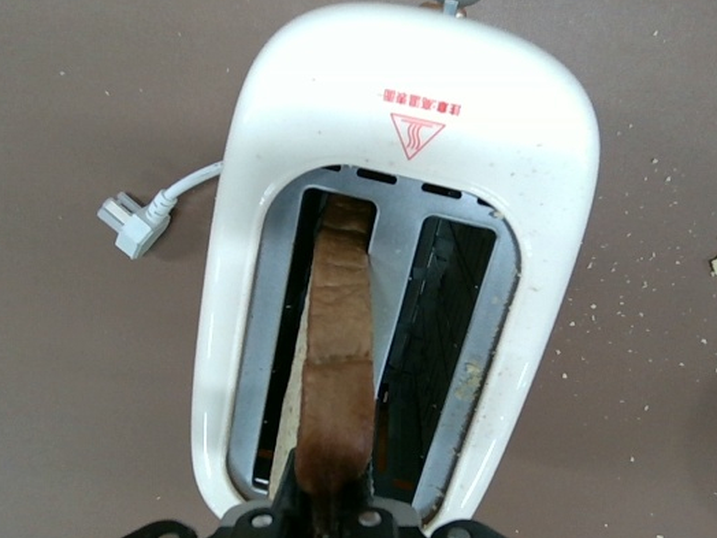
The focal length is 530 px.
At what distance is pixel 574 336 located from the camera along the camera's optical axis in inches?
14.08

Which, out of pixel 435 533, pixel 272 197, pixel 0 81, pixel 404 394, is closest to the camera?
pixel 435 533

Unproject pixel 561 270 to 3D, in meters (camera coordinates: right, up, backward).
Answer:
(0.070, -0.001, -0.181)

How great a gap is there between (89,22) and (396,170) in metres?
0.252

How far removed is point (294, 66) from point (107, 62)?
21.6cm

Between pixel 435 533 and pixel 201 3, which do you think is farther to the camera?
pixel 201 3

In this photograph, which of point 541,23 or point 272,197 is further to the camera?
point 541,23

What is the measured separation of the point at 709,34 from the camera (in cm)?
29.4

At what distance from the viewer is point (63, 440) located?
1.367ft

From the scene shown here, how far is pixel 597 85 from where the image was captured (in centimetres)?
30.7

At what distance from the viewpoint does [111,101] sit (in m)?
0.329

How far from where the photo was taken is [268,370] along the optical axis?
20.5 centimetres

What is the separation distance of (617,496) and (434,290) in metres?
0.300

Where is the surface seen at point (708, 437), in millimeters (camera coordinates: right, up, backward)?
(251, -121, -374)

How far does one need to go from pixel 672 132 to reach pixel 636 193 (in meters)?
0.040

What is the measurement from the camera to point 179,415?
1.315 feet

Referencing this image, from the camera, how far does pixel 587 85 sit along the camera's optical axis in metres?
0.307
